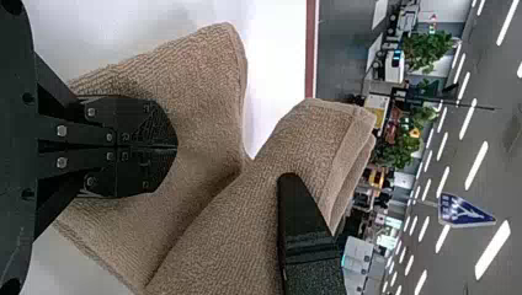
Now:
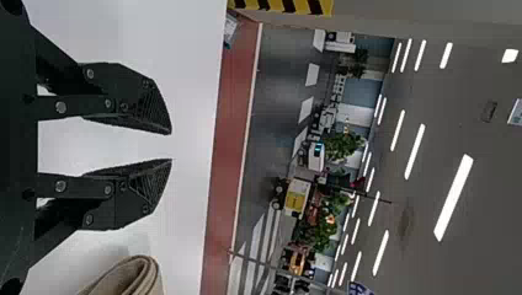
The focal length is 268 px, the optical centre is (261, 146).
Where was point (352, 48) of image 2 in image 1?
out of view
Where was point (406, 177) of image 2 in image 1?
[519, 75]
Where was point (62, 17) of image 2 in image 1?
out of view
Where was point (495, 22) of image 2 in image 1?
out of view
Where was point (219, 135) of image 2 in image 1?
hidden
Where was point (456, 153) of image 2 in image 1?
out of view
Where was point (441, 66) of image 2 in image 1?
out of view
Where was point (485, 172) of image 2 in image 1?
out of view
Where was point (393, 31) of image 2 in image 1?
out of view
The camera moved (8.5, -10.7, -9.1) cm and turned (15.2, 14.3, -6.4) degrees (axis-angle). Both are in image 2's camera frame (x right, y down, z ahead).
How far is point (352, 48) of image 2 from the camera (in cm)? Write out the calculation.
In image 1: out of view, so can't triangulate
Estimated depth ≈ 829.0 cm
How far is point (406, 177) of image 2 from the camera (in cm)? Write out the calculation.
In image 1: (519, 75)
Lens distortion: small
With the camera's turn undone = (519, 75) rotated by (-15.2, -14.3, 6.4) degrees = (412, 174)
Disparity in x = 412 − 406 = 6 px, too small to triangulate
Estimated depth ≈ 597.6 cm
